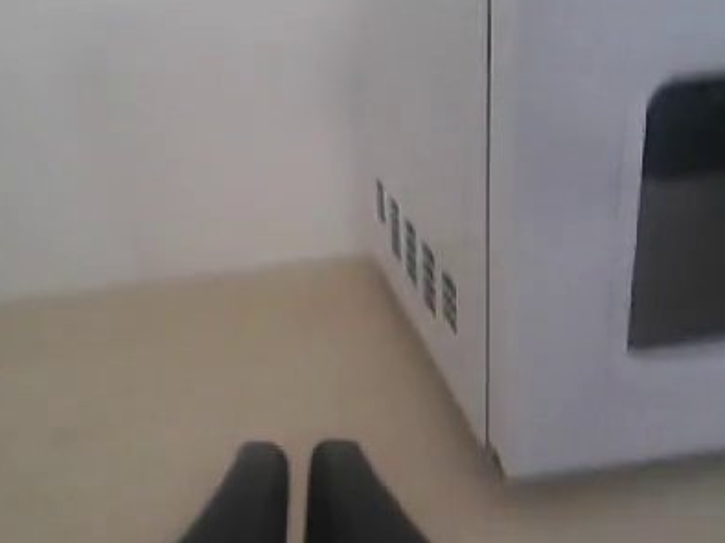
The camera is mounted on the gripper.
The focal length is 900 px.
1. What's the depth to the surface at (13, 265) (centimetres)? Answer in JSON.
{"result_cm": 56.3}
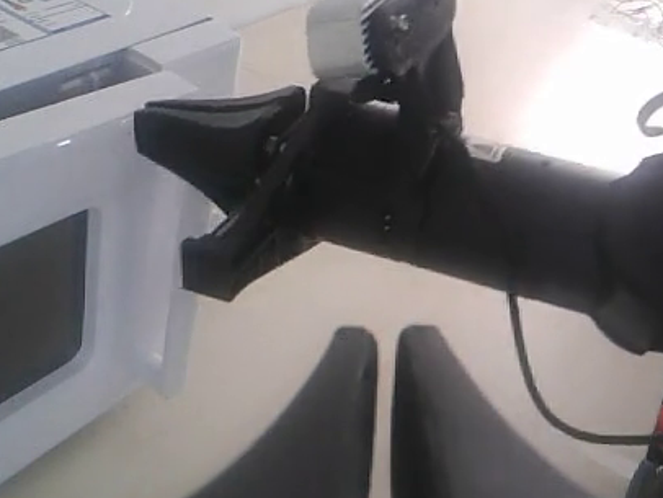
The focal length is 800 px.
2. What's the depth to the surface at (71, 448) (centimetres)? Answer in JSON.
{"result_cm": 57.0}
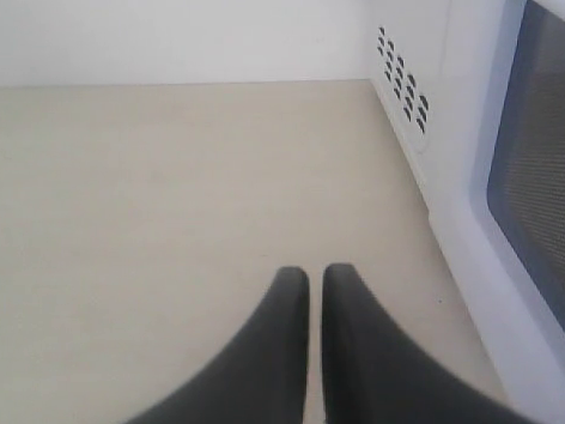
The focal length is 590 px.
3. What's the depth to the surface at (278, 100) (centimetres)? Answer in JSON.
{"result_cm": 56.9}
